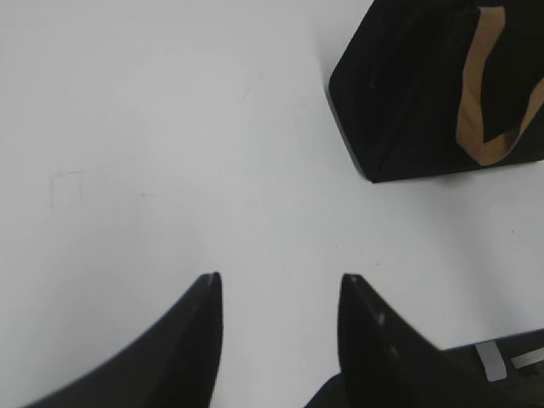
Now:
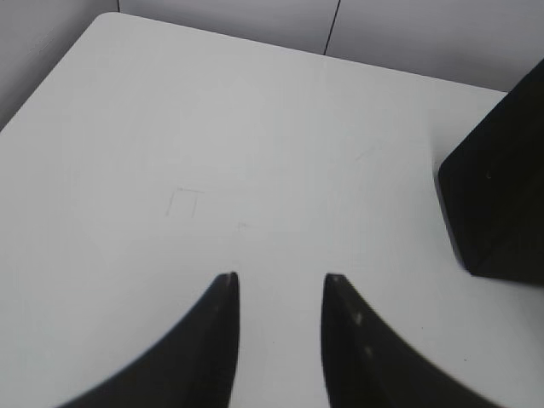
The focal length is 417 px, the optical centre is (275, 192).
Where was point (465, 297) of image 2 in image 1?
[369, 207]
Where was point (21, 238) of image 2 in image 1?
out of view
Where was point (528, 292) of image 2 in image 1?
[423, 186]
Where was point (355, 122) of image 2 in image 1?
[237, 47]
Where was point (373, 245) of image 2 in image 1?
[278, 179]
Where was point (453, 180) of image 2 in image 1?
[342, 92]
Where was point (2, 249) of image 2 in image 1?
out of view
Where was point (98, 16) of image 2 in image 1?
out of view
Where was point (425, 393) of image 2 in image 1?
on the gripper
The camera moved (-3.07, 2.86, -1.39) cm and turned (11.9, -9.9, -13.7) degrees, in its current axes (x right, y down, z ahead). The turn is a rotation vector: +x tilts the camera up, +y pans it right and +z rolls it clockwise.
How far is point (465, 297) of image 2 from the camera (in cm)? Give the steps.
Match in image 1: (369, 207)
Lens distortion: small
Without the rotation = (369, 207) rotated by (-11.9, 9.9, 13.7) degrees = (435, 332)
Disparity in y = 332 - 297 = 35 px
Pixels from centre = 332 - 192 = 140 px
Depth = (focal length × move down - pixels from centre × move ahead) / disparity = (417 × 2.86 - 140 × (-1.39)) / 35 = (1192.62 - (-194.6)) / 35 = 1387.22 / 35 = 39.6 cm
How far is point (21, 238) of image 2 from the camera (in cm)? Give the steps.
Match in image 1: out of view, so can't triangulate
Estimated depth ≈ 36.0 cm
